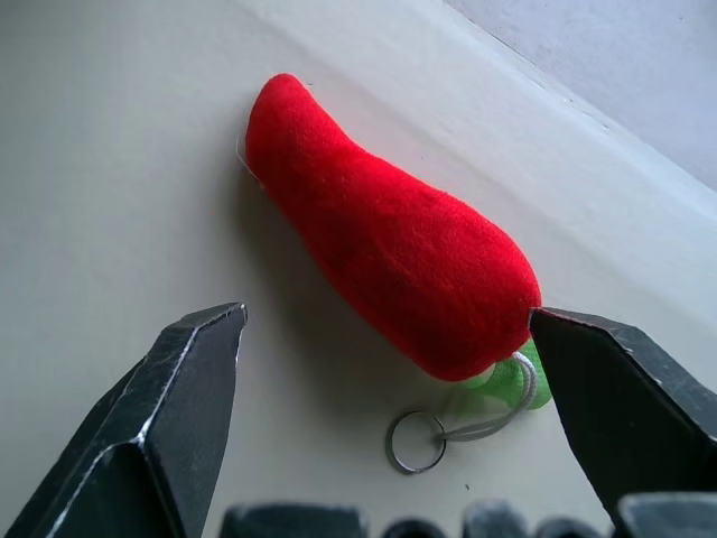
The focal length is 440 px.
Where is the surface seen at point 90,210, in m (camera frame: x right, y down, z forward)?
(-0.082, -0.019, 0.136)

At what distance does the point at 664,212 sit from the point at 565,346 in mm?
103

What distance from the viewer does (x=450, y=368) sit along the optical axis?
0.108m

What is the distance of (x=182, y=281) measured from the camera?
133 millimetres

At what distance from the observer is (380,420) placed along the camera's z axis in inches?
5.05

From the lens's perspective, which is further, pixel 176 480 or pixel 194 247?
pixel 194 247

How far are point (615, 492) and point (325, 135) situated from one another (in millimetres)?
101

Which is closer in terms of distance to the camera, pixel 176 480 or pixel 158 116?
pixel 176 480

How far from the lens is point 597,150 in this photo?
6.21 inches

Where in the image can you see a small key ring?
(418, 442)

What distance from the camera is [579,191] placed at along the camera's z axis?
154 millimetres

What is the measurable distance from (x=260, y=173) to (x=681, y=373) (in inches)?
4.24

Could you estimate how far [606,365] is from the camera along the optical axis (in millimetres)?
74

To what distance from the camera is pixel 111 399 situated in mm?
64

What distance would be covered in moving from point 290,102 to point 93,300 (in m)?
0.082

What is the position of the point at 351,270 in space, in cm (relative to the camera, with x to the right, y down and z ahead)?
(-0.1, 0.0, 11.6)

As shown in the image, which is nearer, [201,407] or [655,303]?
[201,407]

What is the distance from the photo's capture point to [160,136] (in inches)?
5.68
